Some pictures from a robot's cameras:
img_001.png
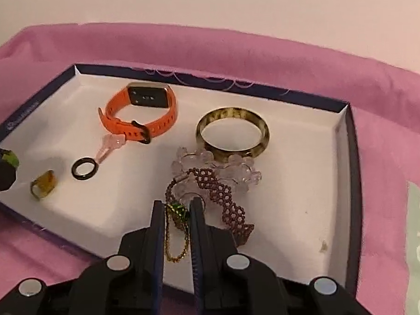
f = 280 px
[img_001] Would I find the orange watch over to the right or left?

Left

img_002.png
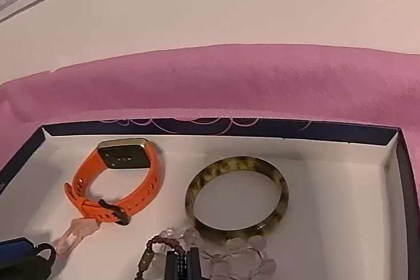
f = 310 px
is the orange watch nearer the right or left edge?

Left

